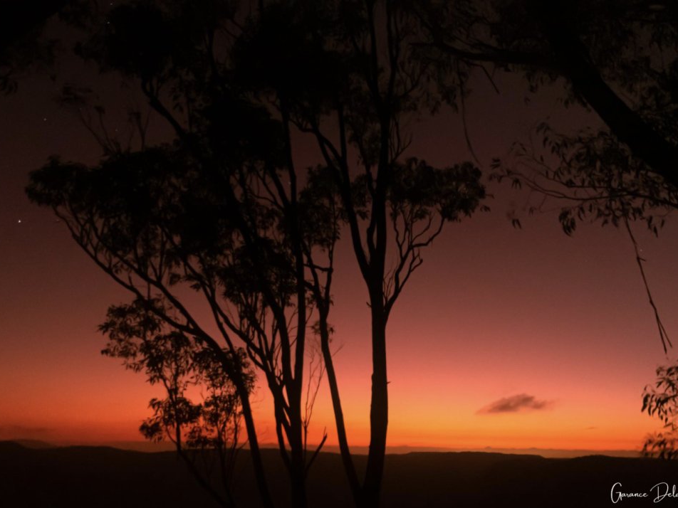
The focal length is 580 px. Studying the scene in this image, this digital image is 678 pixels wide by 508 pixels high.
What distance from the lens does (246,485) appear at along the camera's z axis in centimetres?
5503

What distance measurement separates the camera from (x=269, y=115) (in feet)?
42.4

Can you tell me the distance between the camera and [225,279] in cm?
1448

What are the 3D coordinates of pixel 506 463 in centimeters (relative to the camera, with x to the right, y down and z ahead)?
(1504, 1890, 5252)

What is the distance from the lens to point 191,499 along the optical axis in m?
52.8

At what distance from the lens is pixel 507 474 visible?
4983 centimetres

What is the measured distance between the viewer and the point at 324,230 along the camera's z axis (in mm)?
14386

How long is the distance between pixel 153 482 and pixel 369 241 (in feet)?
182

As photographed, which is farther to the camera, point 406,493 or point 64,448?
point 64,448

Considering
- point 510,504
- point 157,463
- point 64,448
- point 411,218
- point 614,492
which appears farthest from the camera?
point 64,448

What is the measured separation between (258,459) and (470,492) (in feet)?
138

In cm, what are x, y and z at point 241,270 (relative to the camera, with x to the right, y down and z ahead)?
(-240, 42, 1446)

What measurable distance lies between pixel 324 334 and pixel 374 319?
1.68 metres

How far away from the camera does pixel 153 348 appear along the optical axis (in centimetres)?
1646

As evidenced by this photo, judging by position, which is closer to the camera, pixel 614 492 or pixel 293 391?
pixel 293 391

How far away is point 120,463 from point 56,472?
253 inches

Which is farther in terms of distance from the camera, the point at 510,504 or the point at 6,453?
the point at 6,453

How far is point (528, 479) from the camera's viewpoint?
1894 inches

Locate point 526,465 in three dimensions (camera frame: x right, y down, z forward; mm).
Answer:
(16455, 18589, 51130)

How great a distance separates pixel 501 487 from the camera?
157ft

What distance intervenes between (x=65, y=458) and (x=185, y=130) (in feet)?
223

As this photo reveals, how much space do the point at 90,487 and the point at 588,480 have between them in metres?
46.1

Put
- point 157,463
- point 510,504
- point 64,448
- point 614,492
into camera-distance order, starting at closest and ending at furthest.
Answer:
point 614,492 → point 510,504 → point 157,463 → point 64,448
